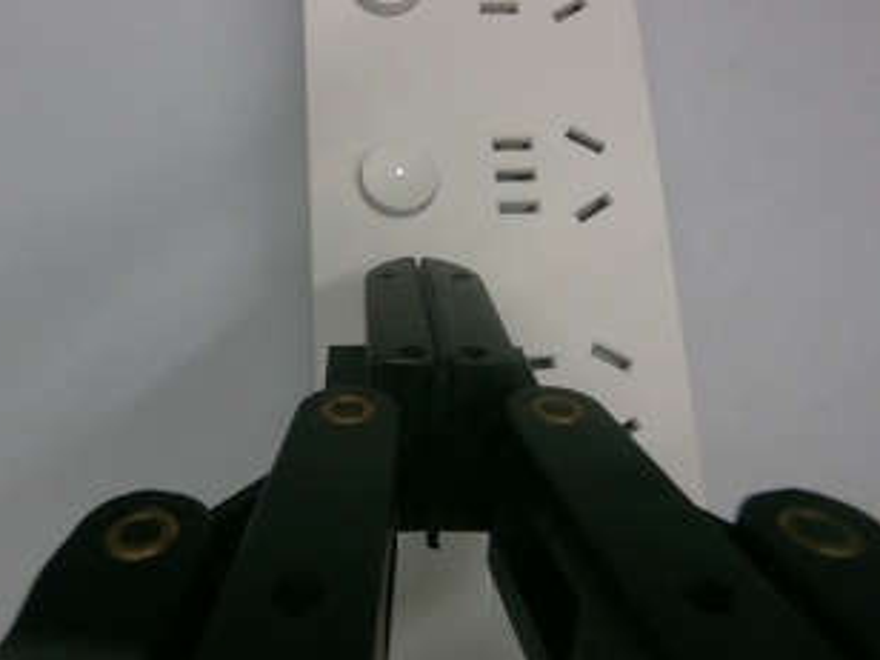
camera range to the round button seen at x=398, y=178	11.7 centimeters
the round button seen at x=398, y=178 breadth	1.5 centimeters
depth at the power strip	11.9 centimeters
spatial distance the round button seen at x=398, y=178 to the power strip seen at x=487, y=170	1.8 centimeters
